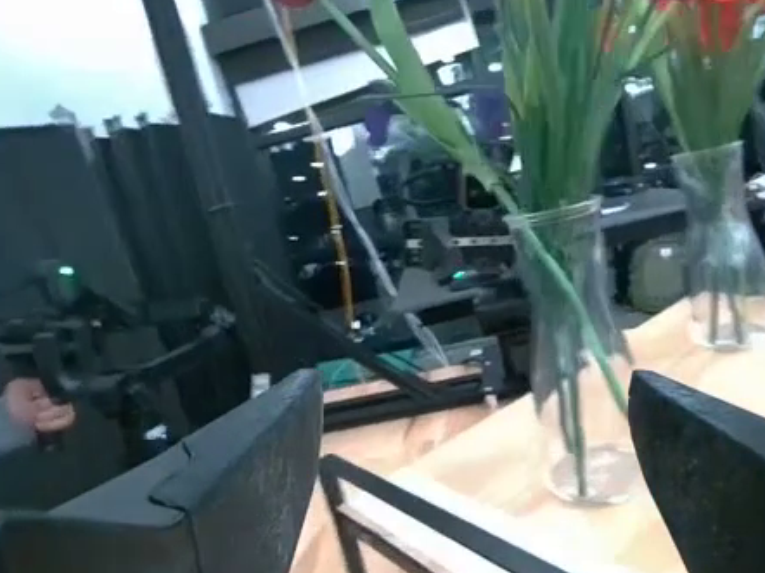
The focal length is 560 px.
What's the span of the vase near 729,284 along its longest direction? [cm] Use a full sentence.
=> The real-world length of the vase near 729,284 comes to approximately 14 centimeters.
